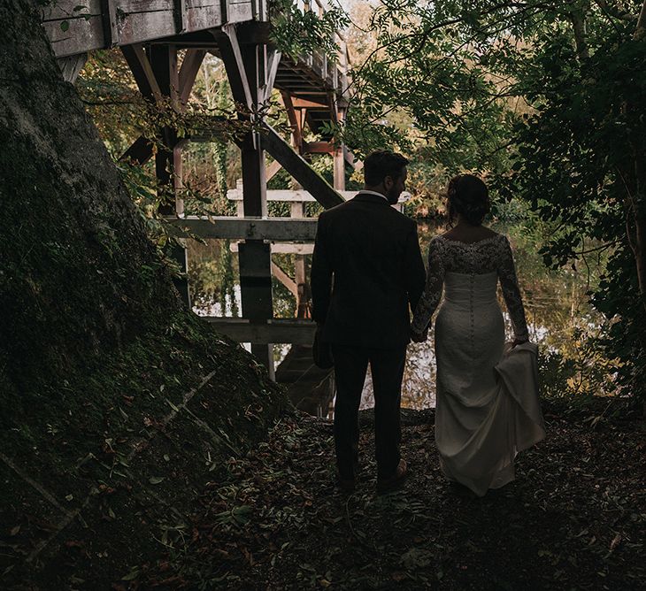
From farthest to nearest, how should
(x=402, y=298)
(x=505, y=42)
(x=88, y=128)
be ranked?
(x=505, y=42)
(x=88, y=128)
(x=402, y=298)

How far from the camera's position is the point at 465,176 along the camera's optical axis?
3.72 meters

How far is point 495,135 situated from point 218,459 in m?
5.48

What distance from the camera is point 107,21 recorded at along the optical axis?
19.5ft

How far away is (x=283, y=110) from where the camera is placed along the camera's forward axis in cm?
686

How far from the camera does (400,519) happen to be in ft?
11.4

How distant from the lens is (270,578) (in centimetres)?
303

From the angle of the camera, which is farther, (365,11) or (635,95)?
(365,11)

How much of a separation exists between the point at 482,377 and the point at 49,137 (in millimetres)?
2729

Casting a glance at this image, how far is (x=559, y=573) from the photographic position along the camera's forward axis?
2982mm

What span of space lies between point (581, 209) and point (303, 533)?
2.87m

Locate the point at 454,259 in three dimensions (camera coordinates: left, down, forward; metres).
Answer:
(-0.68, -0.18, 3.70)

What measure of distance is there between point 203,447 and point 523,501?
1.70 meters

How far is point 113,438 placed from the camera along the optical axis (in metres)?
3.38

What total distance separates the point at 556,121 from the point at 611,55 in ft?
2.05

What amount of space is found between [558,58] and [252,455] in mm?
2972

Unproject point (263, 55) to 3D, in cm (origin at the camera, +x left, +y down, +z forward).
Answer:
(94, -379, 1133)

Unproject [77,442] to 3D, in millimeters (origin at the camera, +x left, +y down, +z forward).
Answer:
(1089, 653, 3182)

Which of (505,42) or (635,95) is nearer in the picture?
(635,95)

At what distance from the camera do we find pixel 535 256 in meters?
20.4

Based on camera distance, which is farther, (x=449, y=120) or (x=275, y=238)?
(x=275, y=238)

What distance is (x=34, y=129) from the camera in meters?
3.94

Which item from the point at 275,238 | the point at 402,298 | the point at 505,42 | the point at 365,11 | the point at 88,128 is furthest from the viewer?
the point at 365,11
